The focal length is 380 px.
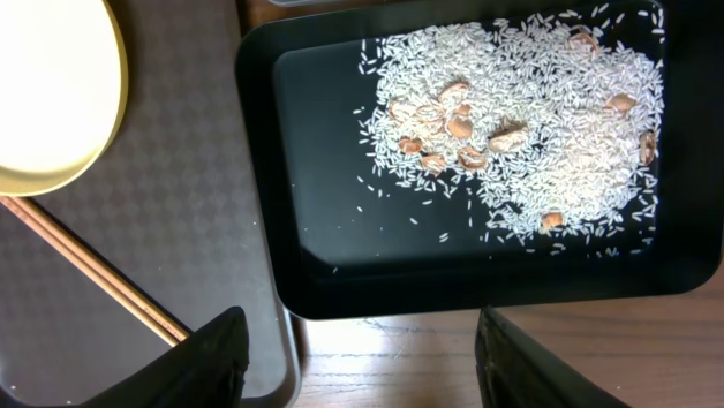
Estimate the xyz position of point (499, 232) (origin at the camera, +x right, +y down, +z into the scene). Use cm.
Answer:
(9.7, 2.0, 26.5)

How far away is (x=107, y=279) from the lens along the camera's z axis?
0.30 meters

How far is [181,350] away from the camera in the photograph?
0.241 feet

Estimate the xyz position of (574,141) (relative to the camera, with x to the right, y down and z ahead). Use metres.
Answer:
(0.140, -0.041, 0.246)

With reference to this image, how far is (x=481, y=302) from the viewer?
24.4cm

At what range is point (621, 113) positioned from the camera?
0.787 feet

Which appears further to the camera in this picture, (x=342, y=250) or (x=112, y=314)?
(x=112, y=314)

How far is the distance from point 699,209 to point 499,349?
0.23 m

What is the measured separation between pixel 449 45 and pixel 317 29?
0.08 metres

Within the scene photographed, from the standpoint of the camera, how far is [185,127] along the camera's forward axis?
265 mm

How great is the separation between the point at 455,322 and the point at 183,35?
0.28 metres

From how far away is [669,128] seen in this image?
23.8cm

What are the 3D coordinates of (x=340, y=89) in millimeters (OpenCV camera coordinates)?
(-14, -77, 250)

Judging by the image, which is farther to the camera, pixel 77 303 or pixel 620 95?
pixel 77 303

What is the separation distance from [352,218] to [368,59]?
0.357 feet

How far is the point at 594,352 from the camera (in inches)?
11.22

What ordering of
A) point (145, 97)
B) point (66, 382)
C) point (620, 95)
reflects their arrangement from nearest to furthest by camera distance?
point (620, 95) < point (145, 97) < point (66, 382)

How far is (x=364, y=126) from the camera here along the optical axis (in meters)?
0.25

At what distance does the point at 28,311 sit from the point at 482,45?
1.359ft

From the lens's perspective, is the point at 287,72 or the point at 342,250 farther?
the point at 342,250

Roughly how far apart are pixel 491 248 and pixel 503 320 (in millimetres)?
190

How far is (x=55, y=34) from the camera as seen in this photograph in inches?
9.98

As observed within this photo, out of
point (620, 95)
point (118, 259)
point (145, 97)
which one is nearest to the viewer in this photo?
point (620, 95)
